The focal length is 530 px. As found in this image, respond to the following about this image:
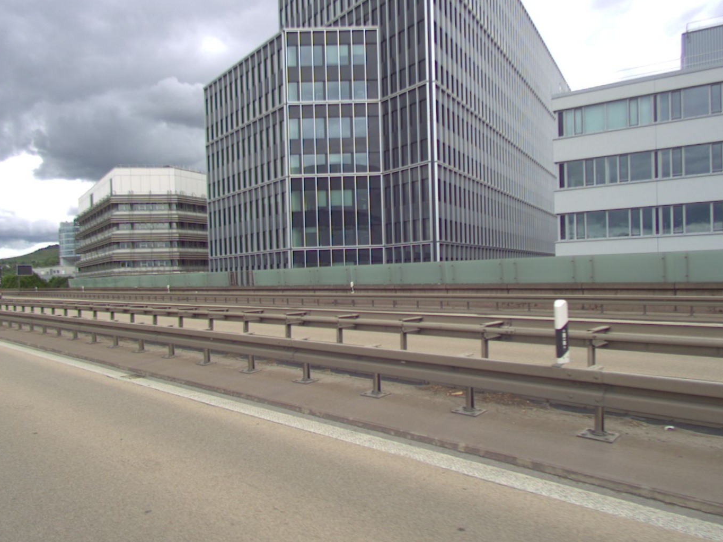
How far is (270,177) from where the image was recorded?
67036 mm

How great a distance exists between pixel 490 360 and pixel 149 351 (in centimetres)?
731

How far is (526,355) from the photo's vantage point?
30.0ft

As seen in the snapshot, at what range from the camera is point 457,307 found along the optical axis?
23.8m

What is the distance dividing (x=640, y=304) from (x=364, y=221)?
46935 mm

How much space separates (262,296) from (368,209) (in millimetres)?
33364

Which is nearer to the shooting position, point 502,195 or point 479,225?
point 479,225

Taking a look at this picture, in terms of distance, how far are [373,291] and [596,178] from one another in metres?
20.7

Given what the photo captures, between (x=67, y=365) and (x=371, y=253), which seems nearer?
(x=67, y=365)

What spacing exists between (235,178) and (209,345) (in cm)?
6716

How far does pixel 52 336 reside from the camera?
606 inches

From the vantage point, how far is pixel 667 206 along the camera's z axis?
35863 millimetres

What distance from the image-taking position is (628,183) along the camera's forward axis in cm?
3700

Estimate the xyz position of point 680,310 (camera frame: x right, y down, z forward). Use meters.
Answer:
(10.61, 1.28, 18.03)

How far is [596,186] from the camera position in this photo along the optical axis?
1500 inches

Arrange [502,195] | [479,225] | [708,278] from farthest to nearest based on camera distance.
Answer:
[502,195]
[479,225]
[708,278]

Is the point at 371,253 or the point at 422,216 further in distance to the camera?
the point at 371,253

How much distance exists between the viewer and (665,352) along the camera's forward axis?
597cm

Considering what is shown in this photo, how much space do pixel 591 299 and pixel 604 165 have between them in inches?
884

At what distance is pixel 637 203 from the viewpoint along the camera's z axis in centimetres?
3660

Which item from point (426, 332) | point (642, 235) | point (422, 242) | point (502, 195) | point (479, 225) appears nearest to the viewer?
point (426, 332)

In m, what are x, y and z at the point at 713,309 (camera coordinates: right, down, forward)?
(11.26, 1.20, 17.41)

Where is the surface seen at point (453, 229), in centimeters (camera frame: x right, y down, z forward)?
(1060, -471, 6162)
